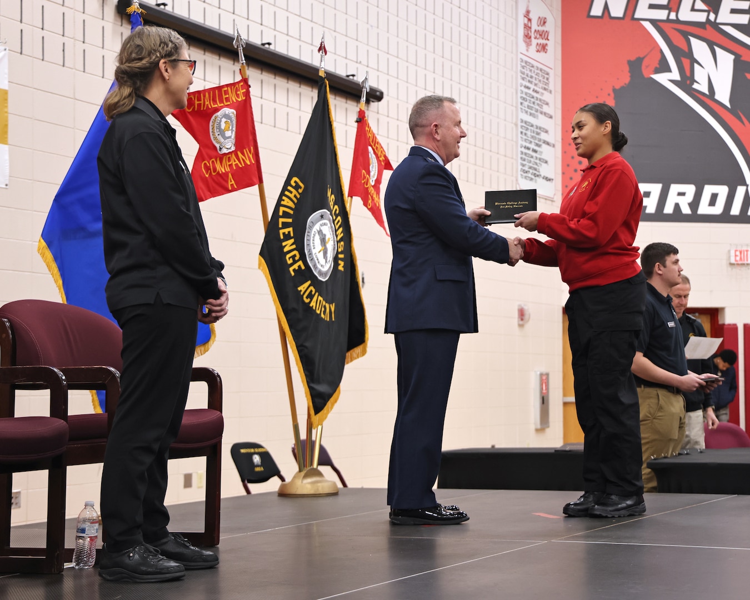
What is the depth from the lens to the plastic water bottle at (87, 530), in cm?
250.2
